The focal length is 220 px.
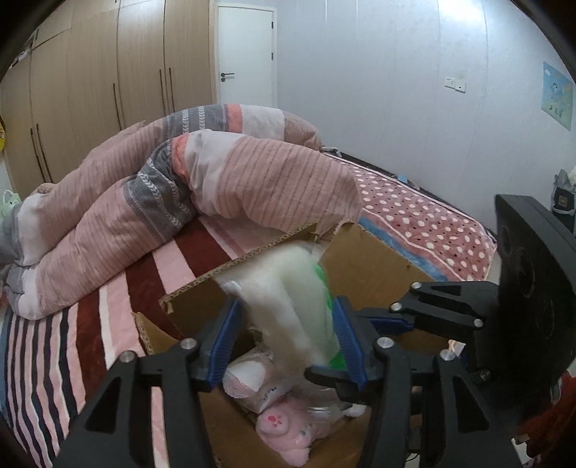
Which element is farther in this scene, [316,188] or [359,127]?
[359,127]

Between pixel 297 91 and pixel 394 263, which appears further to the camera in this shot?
pixel 297 91

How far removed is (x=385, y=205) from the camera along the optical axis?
532 mm

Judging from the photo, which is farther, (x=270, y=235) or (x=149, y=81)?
(x=149, y=81)

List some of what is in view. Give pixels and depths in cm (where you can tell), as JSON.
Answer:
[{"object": "pink plush", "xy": [284, 428], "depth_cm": 14.7}, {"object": "bagged pink-and-white toy", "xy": [249, 381], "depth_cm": 16.4}, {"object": "pink dotted blanket", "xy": [413, 215], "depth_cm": 49.6}, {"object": "white door", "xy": [249, 53]}, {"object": "red-striped sheet", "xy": [90, 342]}, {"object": "green zip strip", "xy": [337, 361]}]

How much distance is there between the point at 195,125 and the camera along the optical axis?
44.5 cm

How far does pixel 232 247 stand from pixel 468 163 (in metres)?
1.78

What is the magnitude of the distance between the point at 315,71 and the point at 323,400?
2.63 metres

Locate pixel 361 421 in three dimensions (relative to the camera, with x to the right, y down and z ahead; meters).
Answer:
(0.079, 0.189, 0.168)

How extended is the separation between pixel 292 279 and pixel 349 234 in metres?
0.10

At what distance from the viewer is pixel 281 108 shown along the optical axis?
2560 mm

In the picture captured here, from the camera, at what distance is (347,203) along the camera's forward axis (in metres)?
0.38

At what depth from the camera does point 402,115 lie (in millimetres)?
1446

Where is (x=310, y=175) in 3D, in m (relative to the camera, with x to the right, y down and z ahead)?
(0.039, -0.115, 0.358)

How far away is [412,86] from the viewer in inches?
47.89

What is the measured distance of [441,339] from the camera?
139 millimetres

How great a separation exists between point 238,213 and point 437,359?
14.62 inches

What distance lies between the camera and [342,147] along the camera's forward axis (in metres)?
2.15
